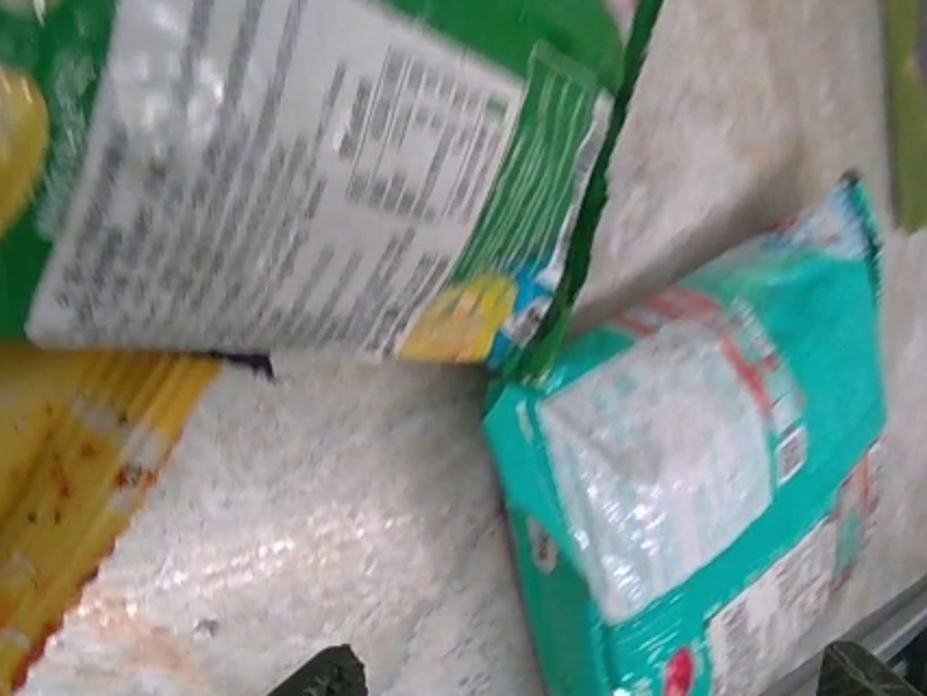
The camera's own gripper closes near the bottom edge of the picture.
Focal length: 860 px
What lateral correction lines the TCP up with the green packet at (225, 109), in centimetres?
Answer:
left 4.1
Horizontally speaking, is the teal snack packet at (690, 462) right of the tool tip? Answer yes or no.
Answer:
yes
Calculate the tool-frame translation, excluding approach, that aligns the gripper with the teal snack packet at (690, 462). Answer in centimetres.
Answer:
right 2.4 / down 3.0
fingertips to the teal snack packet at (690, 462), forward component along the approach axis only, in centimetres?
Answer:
9.7
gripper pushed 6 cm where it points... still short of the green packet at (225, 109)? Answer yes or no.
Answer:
no
